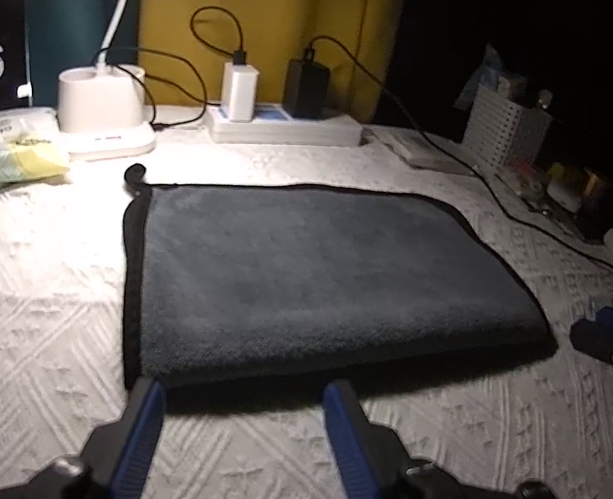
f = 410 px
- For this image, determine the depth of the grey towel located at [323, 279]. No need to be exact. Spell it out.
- Twenty-six centimetres
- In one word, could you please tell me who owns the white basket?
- Unknown
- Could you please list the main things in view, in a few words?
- Folded cloth, power strip, chargers, cables, basket, gripper fingers.
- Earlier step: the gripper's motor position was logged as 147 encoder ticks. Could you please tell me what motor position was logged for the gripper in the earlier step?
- 147 encoder ticks.
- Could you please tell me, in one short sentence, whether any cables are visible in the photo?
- Yes, there are black cables in view.
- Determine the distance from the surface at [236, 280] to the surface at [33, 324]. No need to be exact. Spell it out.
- Twelve centimetres
